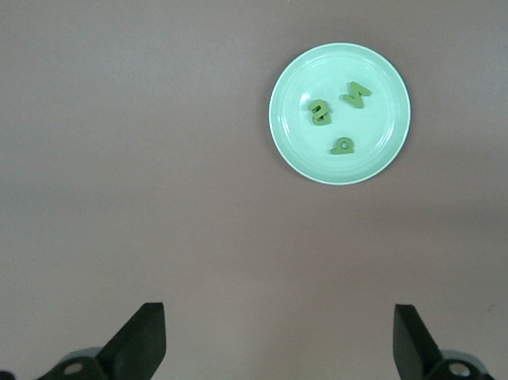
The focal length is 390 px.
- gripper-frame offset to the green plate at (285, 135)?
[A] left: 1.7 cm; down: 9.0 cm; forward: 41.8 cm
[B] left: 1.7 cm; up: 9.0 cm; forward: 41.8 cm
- B
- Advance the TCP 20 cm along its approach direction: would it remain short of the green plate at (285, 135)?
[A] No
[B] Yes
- B
